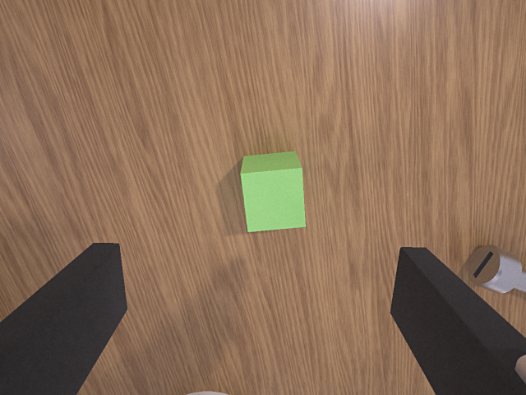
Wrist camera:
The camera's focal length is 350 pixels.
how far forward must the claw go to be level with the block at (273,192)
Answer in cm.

~9.4 cm

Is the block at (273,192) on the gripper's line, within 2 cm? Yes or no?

yes

